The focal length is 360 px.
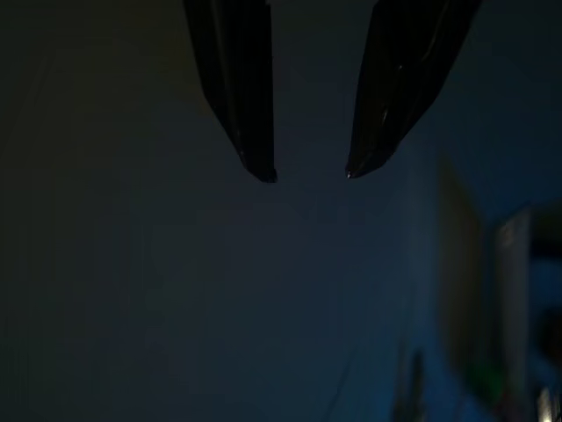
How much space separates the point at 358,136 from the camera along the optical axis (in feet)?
0.317

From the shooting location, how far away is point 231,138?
8.7 centimetres

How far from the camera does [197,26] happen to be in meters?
0.067

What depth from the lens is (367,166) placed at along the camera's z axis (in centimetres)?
9.7

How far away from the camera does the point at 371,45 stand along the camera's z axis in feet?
0.267

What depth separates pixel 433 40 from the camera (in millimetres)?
66

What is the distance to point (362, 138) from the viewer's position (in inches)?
3.62
